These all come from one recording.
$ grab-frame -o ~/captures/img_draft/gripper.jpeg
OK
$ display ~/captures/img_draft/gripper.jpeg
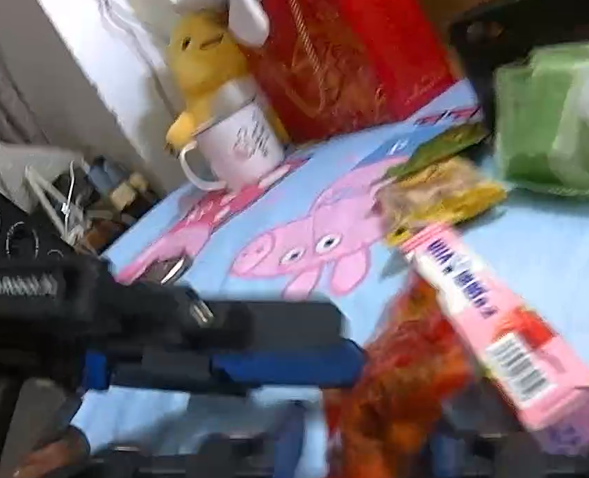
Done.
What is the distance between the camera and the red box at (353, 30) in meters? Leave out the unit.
0.451
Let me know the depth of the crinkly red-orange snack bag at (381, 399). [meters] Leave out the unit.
0.137
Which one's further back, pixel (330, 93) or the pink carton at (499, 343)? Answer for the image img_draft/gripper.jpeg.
pixel (330, 93)
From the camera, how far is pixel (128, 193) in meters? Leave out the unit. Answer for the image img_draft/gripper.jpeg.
0.847
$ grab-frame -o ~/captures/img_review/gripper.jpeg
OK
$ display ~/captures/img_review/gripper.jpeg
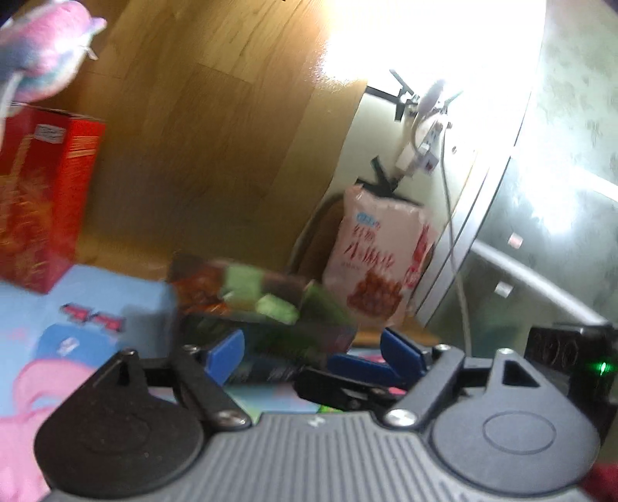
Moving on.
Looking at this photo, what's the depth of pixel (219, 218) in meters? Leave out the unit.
0.406
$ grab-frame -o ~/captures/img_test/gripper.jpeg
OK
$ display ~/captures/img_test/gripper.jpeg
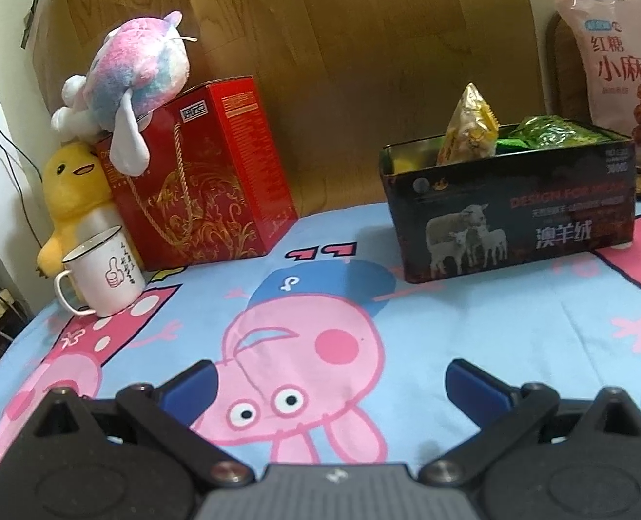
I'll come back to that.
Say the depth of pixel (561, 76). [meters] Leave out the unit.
0.337
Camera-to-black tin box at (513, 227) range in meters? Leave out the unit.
0.223
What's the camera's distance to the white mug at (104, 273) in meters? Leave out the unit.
0.355
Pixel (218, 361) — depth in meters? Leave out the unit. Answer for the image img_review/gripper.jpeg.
0.097
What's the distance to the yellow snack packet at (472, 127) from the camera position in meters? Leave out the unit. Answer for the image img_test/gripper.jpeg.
0.202
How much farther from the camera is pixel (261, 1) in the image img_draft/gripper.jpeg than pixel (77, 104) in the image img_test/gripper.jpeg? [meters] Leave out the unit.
0.161
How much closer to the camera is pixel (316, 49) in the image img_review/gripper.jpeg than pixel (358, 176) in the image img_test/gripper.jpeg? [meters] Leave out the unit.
0.118
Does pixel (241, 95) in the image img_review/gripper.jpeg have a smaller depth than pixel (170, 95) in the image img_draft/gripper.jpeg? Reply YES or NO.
YES.
